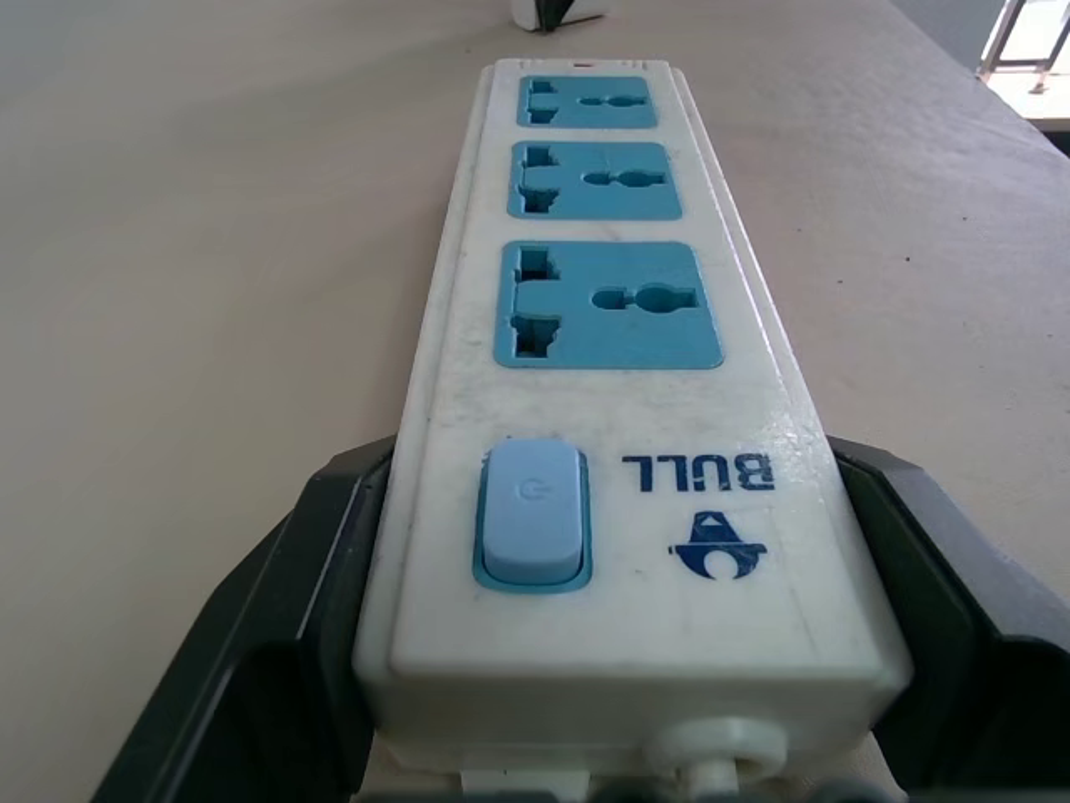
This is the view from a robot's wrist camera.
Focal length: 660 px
the blue switch est. width = 1.2 cm.
the blue switch distance from viewpoint = 7.0 cm.
the power strip z distance from camera = 7.0 cm.
